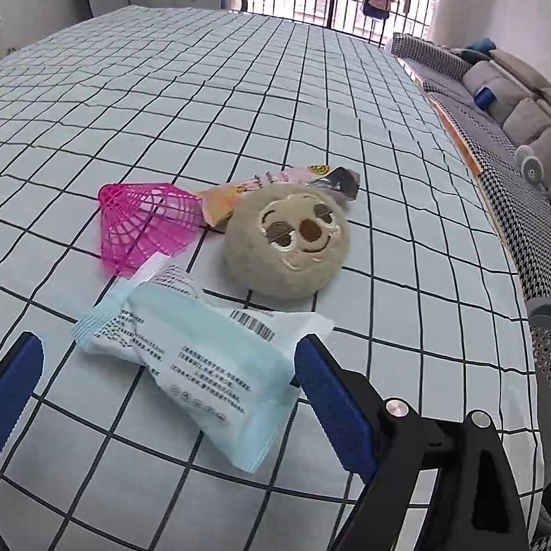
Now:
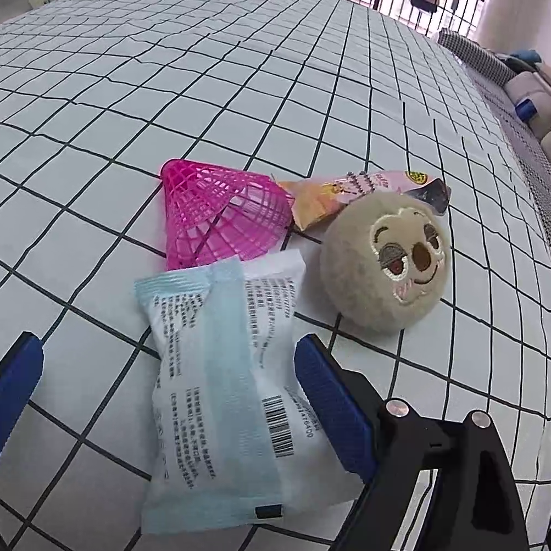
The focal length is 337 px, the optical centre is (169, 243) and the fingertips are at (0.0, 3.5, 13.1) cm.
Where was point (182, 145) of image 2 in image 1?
[119, 173]
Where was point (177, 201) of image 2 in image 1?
[110, 216]
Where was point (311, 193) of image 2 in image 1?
[219, 195]
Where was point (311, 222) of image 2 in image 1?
[219, 219]
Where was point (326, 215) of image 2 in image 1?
[231, 211]
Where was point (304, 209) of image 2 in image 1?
[214, 209]
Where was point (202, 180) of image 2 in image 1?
[131, 197]
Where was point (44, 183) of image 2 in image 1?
[9, 213]
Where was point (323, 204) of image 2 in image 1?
[229, 203]
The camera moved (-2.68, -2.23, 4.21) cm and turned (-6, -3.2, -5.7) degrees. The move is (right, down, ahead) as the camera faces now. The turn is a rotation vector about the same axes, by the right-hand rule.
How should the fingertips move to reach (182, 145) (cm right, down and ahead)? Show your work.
Match in image 1: (119, 173)
Lens distortion: small
Corrected for the turn = (119, 173) rotated by (6, 3.2, 5.7) degrees = (146, 132)
Parallax in x = 146 - 182 = -36 px
Pixels from centre = 146 - 169 = -23 px
Depth = (focal length · move right - pixels from centre · move ahead) / parallax = (337 · (-2.68) - (-23) · 4.21) / (-36) = (-903.16 - (-96.83)) / (-36) = -806.33 / (-36) = 22.4 cm
Right of the camera ≈ 0.8 cm
Down from the camera ≈ -6.7 cm
Offset = (right, down, depth) - fingertips = (0.8, -6.7, 22.4) - (0.0, 3.5, 13.1) = (0.8, -10.2, 9.3) cm
Between the fingers? no
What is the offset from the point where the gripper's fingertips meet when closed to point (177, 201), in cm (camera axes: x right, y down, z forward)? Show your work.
Match in image 1: (110, 216)
Lens distortion: small
Corrected for the turn = (110, 216) rotated by (6, 3.2, 5.7) degrees = (133, 176)
Parallax in x = 133 - 177 = -44 px
Pixels from centre = 133 - 169 = -36 px
Depth = (focal length · move right - pixels from centre · move ahead) / parallax = (337 · (-2.68) - (-36) · 4.21) / (-44) = (-903.16 - (-151.56)) / (-44) = -751.6 / (-44) = 17.1 cm
Right of the camera = (x - centre x) · depth / focal length = (177 - 169) · 17.1 / 337 = 0.4 cm
Down from the camera = (y - centre y) · depth / focal length = (201 - 243) · 17.1 / 337 = -2.1 cm
Offset = (right, down, depth) - fingertips = (0.4, -2.1, 17.1) - (0.0, 3.5, 13.1) = (0.4, -5.6, 4.0) cm
Between the fingers? no
